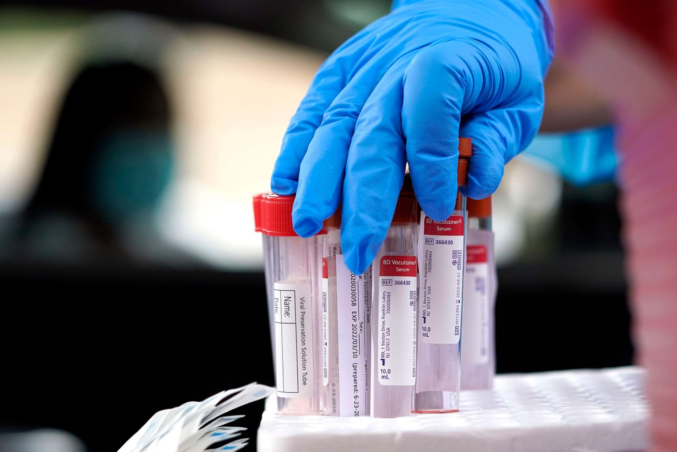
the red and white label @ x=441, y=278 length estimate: 4.4 cm
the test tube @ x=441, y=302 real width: 1.5 cm
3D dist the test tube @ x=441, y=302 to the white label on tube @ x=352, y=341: 3.5 cm
